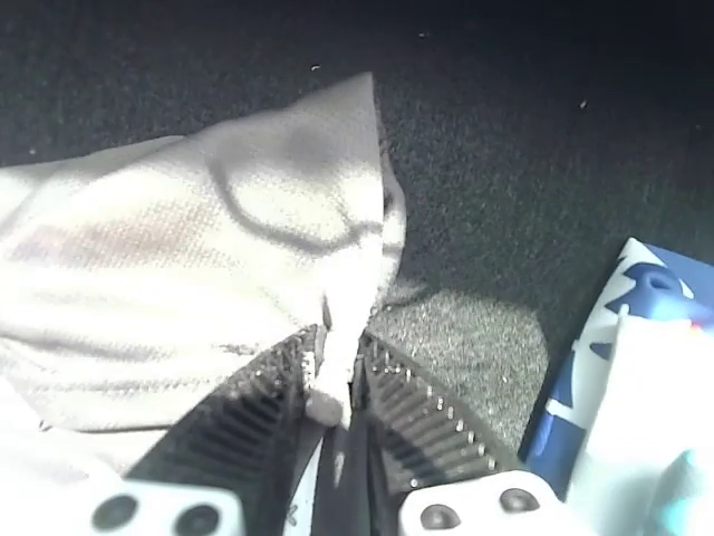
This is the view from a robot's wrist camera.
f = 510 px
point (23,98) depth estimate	6.4 in
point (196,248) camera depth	5.5 in
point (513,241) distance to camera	6.8 in
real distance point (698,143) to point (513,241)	3.0 in
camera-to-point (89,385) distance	5.6 in
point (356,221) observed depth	5.6 in
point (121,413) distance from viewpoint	5.7 in
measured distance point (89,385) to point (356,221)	3.4 in
